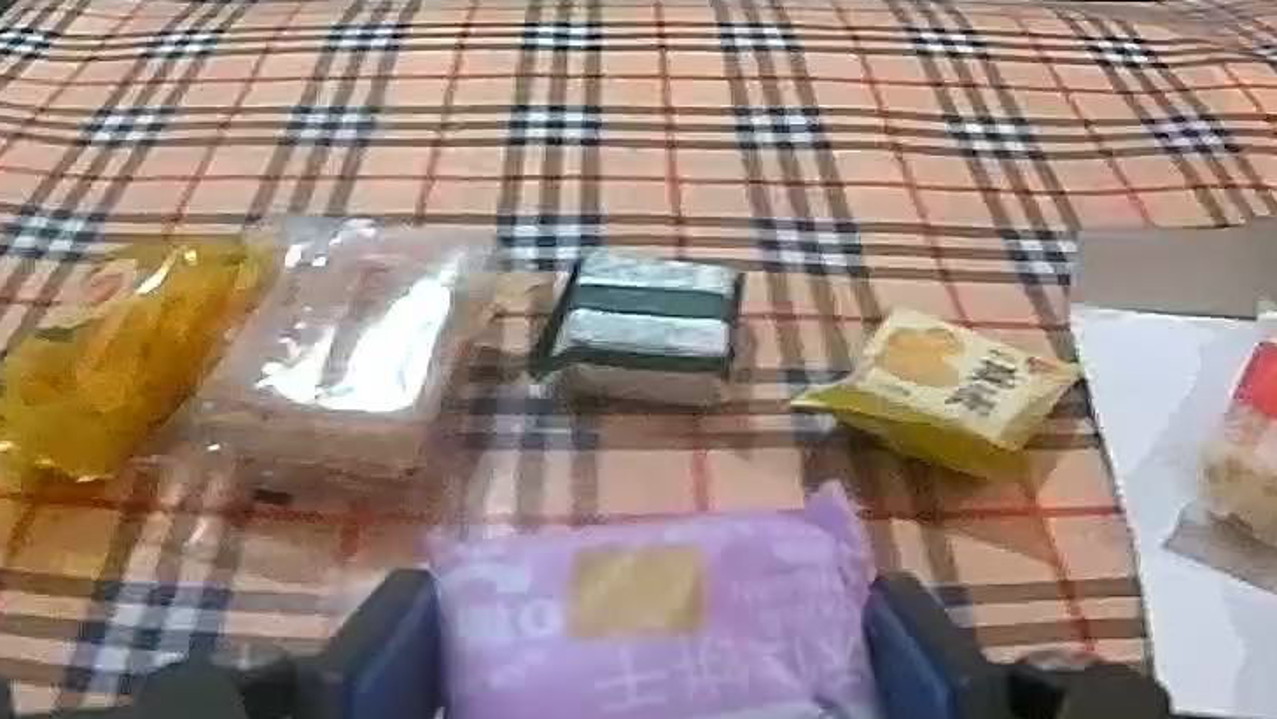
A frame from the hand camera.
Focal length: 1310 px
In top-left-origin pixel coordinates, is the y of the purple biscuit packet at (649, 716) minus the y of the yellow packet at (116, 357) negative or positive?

Positive

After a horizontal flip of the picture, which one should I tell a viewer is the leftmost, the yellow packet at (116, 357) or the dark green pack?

The dark green pack

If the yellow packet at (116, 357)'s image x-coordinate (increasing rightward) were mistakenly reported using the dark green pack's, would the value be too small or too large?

Too large

